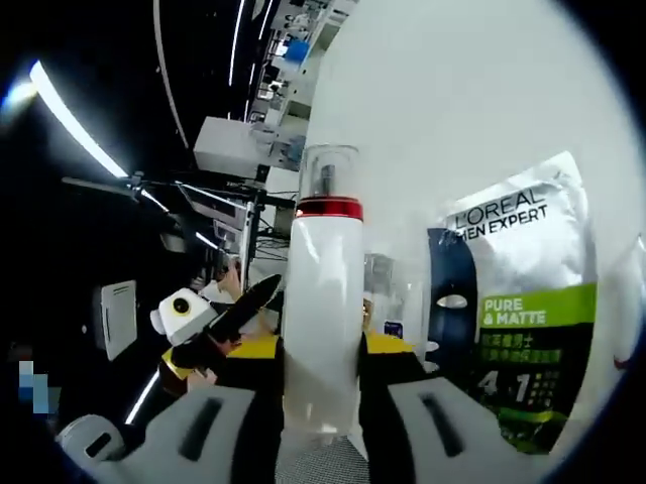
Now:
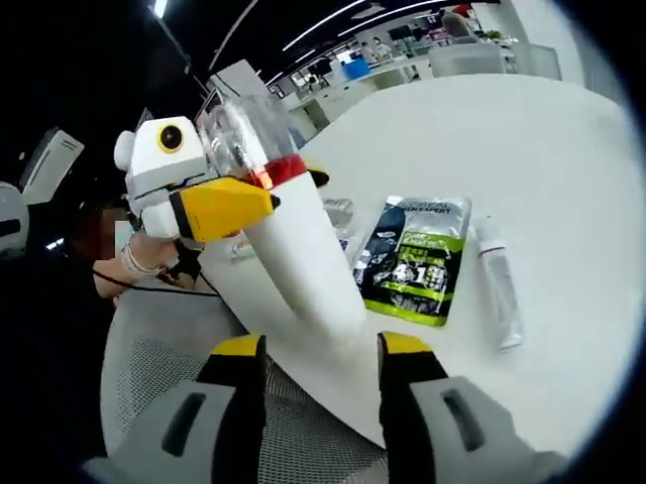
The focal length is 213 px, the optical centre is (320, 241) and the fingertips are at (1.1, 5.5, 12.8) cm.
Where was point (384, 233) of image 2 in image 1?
[448, 299]
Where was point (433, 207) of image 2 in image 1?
[513, 212]
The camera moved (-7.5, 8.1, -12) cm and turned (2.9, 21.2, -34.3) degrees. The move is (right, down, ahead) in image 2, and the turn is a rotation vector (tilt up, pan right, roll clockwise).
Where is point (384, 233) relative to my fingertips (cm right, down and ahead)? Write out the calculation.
Same point in image 1: (448, 299)
Lens distortion: too large to triangulate
Depth ≈ 24.9 cm
Right of the camera = (x − centre x) × depth / focal length = (384 − 320) × 24.9 / 213 = 7.5 cm
Down from the camera = (y − centre y) × depth / focal length = (233 − 241) × 24.9 / 213 = -0.9 cm
Offset = (right, down, depth) − fingertips = (7.5, -0.9, 24.9) − (1.1, 5.5, 12.8) = (6.4, -6.4, 12.1) cm
Between the fingers? no
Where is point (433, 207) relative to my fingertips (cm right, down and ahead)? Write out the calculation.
Same point in image 1: (513, 212)
Lens distortion: too large to triangulate
Depth ≈ 22.9 cm
Right of the camera ≈ 13.6 cm
Down from the camera ≈ -4.2 cm
Offset = (right, down, depth) − fingertips = (13.6, -4.2, 22.9) − (1.1, 5.5, 12.8) = (12.5, -9.7, 10.1) cm
Between the fingers? no
